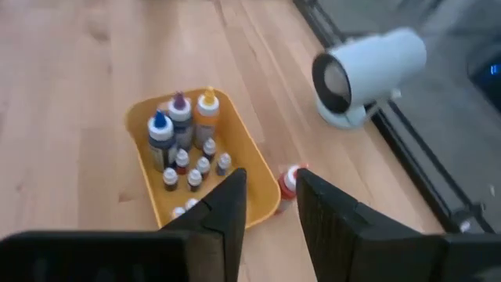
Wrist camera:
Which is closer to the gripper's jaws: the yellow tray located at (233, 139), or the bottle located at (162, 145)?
the bottle
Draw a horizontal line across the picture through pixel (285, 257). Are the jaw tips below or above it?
above
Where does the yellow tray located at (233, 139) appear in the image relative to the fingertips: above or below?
above
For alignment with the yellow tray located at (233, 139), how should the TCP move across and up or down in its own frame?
3.4 cm left; 7.5 cm down
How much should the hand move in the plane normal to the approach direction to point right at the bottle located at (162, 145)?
11.6 cm left; 5.9 cm down
